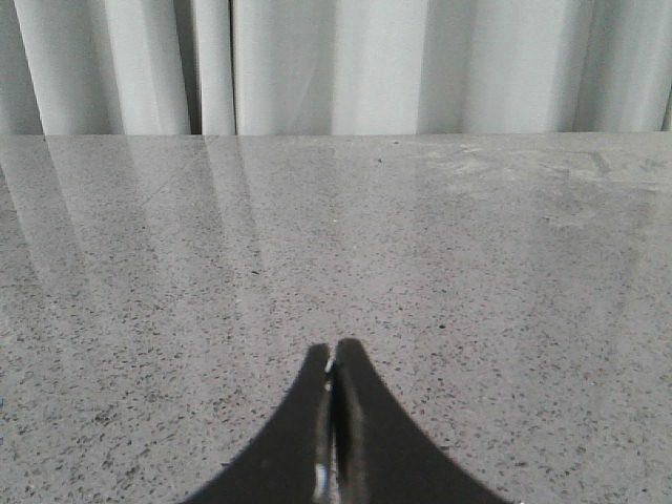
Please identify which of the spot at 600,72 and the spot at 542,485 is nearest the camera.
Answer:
spot at 542,485
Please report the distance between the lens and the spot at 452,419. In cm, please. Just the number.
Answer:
21.8
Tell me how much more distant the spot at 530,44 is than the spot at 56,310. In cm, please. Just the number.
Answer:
30.6
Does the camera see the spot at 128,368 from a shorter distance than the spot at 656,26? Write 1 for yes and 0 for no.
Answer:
1
